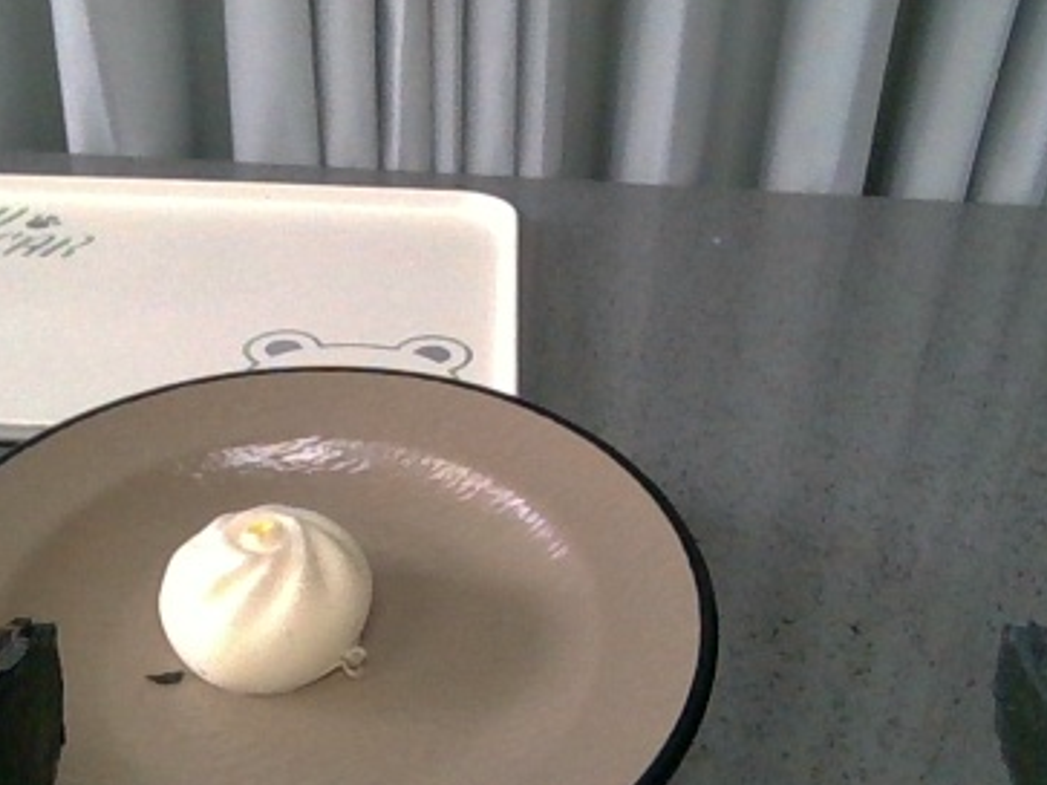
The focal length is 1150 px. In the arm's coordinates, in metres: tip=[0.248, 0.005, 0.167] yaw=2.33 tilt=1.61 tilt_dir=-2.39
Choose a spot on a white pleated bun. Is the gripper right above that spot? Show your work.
White pleated bun: pixel (266, 598)
Where the gripper would land: below the image
Error right in the image ≈ -0.048 m
Error up in the image ≈ 0.160 m
Image right, in the arm's axes = (cos(yaw), sin(yaw)) = (cos(2.33), sin(2.33)) = (-0.688, 0.725)
Image up, in the arm's axes = (-sin(yaw), cos(yaw)) = (-0.725, -0.688)
Move = error right * image right + error up * image up = -0.048 * (-0.688, 0.725) + 0.160 * (-0.725, -0.688) = (-0.083, -0.145) m
Goal = tip + move = (0.248, 0.005) + (-0.083, -0.145) = (0.165, -0.140) m
Distance to move = sqrt((-0.083)^2 + (-0.145)^2) = 0.167 m
Lined up (within 0.02 m)? 0.167 >= 0.02, so no
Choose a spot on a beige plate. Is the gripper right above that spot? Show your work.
Beige plate: pixel (555, 616)
Where the gripper would land: below the image
Error right in the image ≈ 0.029 m
Error up in the image ≈ 0.182 m
Image right, in the arm's axes = (cos(yaw), sin(yaw)) = (cos(2.33), sin(2.33)) = (-0.688, 0.725)
Image up, in the arm's axes = (-sin(yaw), cos(yaw)) = (-0.725, -0.688)
Move = error right * image right + error up * image up = 0.029 * (-0.688, 0.725) + 0.182 * (-0.725, -0.688) = (-0.152, -0.104) m
Goal = tip + move = (0.248, 0.005) + (-0.152, -0.104) = (0.096, -0.099) m
Distance to move = sqrt((-0.152)^2 + (-0.104)^2) = 0.184 m
Lined up (within 0.02 m)? 0.184 >= 0.02, so no
